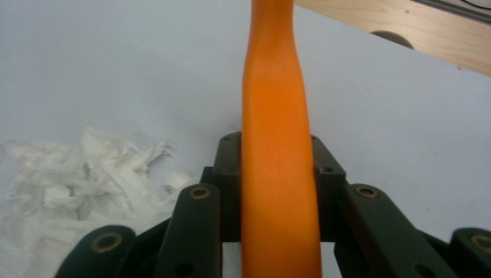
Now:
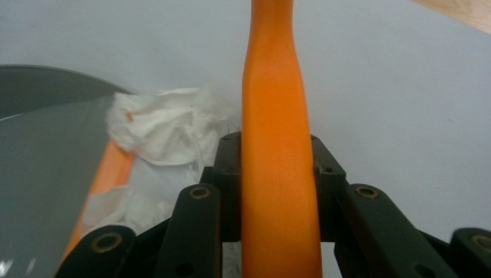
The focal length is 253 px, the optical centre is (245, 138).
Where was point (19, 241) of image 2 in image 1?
out of view
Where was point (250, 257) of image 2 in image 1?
on the gripper
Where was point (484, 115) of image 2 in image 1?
[309, 83]
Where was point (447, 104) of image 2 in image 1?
hidden
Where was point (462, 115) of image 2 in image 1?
hidden
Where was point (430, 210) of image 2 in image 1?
hidden
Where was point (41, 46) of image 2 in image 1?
out of view
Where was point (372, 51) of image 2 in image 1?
[216, 38]
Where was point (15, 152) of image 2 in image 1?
out of view
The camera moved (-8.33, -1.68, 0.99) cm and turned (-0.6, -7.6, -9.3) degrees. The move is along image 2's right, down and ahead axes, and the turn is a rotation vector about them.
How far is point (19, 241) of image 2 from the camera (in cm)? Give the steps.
Match in image 1: out of view, so can't triangulate
Depth by eye ≈ 14.3 cm
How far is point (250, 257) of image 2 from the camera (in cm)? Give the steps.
Match in image 1: it moves with the camera, so can't triangulate
Depth by eye ≈ 7.0 cm
